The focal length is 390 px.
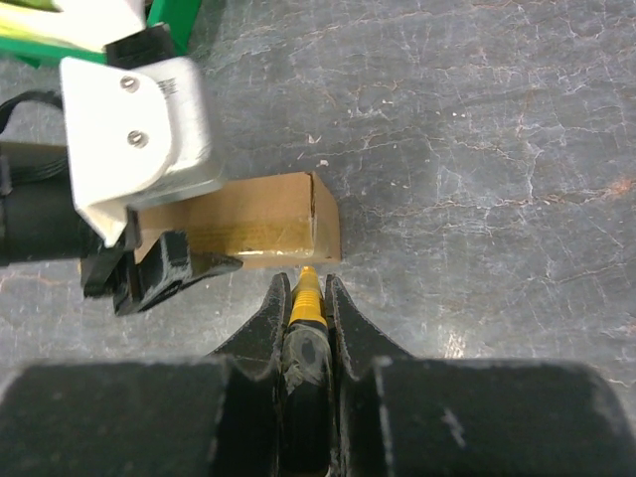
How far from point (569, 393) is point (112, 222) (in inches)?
6.57

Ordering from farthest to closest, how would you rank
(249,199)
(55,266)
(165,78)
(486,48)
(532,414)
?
(55,266), (486,48), (249,199), (165,78), (532,414)

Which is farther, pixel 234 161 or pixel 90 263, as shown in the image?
pixel 234 161

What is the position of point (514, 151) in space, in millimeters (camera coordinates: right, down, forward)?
(159, -70, 310)

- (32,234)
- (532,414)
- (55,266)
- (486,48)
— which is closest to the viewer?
(532,414)

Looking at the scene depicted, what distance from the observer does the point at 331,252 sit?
29.6cm

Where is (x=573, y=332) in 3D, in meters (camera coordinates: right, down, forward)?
(0.191, 0.069, 0.285)

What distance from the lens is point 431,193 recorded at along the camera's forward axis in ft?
1.056

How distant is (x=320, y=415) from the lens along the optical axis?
81 millimetres

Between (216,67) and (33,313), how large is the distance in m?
0.320

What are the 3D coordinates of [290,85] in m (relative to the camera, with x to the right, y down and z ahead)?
(-0.024, -0.144, 0.365)

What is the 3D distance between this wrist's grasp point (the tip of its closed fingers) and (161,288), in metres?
0.078

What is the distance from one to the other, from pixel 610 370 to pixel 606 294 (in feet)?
0.177

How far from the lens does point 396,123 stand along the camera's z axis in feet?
1.103

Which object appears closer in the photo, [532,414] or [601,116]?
[532,414]

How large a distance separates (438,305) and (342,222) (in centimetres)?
10.5

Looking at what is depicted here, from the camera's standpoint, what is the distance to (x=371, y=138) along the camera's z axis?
34.0cm

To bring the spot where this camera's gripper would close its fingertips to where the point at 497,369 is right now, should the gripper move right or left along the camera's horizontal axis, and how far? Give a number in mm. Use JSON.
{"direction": "right", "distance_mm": 18}

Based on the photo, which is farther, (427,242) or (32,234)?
(427,242)

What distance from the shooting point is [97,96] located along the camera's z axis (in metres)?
0.123

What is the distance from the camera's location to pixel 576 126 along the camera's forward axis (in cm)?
30.1

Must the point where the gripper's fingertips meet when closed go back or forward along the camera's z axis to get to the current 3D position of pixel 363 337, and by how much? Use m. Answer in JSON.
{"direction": "back", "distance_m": 0.060}

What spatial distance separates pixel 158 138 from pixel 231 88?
11.28 inches

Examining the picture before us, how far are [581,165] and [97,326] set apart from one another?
1.492 feet

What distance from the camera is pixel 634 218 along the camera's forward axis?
0.285 metres

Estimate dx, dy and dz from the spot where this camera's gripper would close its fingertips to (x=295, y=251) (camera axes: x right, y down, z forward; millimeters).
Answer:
(-11, -10, 98)

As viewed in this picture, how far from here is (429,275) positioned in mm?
314
